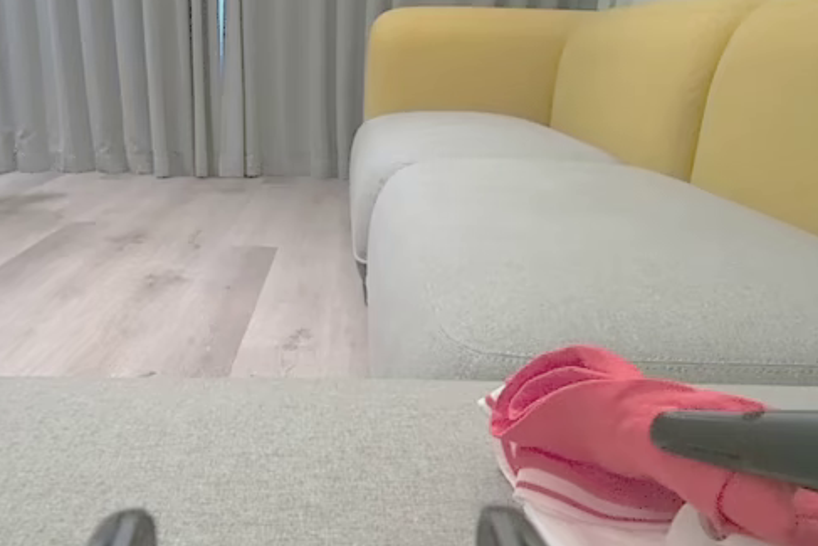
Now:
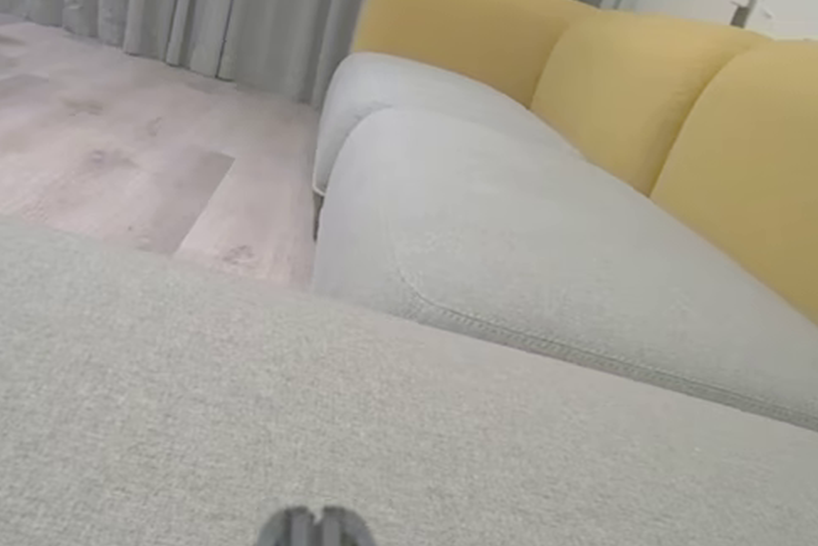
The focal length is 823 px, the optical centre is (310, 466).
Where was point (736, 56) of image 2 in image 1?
[744, 20]
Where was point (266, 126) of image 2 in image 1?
[300, 210]
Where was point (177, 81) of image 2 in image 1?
[210, 191]
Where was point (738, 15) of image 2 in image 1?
out of view
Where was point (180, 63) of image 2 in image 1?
[209, 173]
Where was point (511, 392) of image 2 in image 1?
hidden
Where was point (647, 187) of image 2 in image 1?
[685, 173]
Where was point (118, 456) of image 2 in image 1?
out of view
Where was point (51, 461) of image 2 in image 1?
out of view
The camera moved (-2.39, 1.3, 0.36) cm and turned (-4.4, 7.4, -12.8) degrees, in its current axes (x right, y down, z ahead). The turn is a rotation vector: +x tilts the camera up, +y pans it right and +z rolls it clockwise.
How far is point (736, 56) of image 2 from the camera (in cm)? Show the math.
In image 1: (744, 20)
Lens distortion: too large to triangulate
Depth by eye ~ 150.1 cm
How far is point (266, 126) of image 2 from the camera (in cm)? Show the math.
In image 1: (300, 210)
Lens distortion: small
With the camera's turn undone = (300, 210) rotated by (4.4, -7.4, 12.8) degrees = (258, 130)
Parallax in x = 258 - 266 = -8 px, too small to triangulate
Depth by eye ~ 285.1 cm
